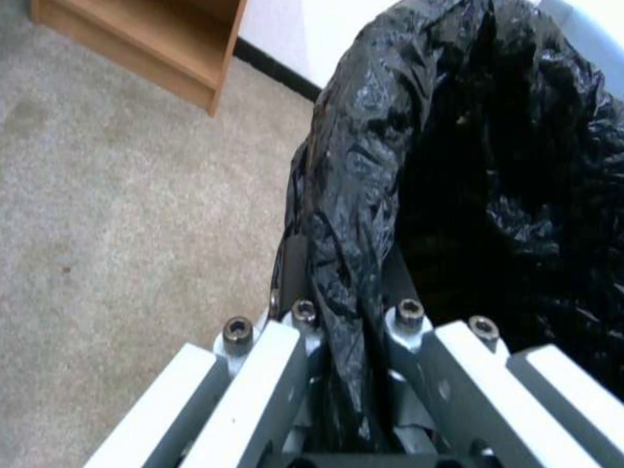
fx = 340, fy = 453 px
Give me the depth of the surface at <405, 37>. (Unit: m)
About 0.130 meters.
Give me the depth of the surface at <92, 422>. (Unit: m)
About 0.387 meters.
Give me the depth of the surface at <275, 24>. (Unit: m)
About 1.044 meters.
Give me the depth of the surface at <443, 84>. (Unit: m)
About 0.152 meters.
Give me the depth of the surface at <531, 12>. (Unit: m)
About 0.154 meters.
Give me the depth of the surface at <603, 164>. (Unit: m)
About 0.178 meters.
